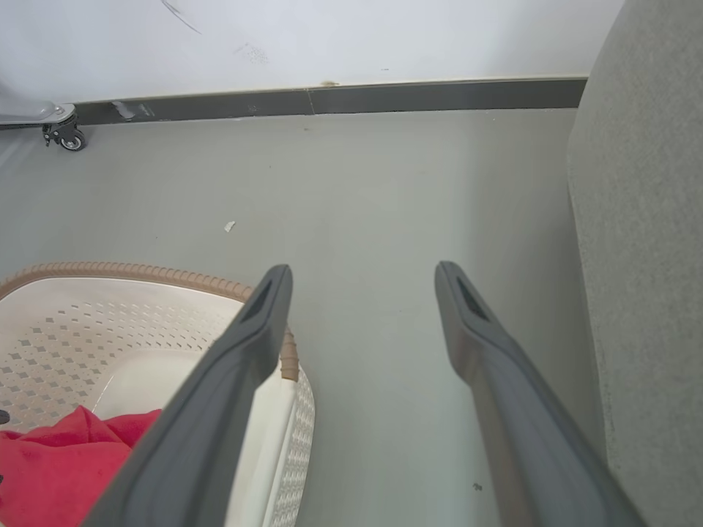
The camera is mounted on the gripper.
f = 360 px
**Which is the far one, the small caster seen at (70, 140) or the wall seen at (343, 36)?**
small caster

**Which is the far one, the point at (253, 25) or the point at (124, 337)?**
point at (253, 25)

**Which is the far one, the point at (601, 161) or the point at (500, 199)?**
point at (500, 199)

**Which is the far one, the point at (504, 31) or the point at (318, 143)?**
point at (318, 143)

